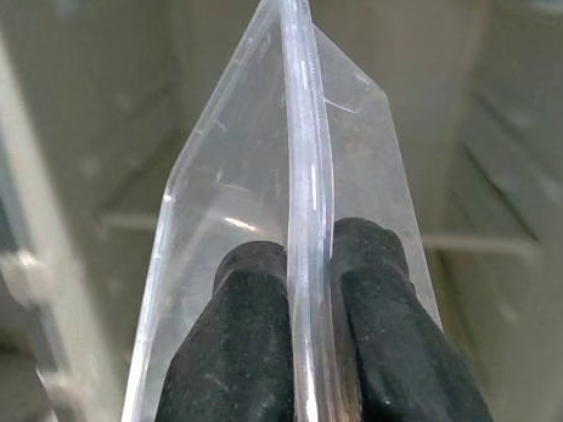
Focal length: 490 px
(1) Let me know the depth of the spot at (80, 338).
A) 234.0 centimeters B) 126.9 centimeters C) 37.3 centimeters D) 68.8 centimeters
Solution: C
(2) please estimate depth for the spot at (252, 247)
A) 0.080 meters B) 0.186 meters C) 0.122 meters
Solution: A
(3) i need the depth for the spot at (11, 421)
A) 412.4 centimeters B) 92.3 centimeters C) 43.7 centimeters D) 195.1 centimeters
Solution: B
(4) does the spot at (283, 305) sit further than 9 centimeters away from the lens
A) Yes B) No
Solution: B
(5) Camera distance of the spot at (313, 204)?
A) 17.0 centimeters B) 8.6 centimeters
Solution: B
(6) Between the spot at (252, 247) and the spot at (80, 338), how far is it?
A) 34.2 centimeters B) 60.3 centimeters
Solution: A
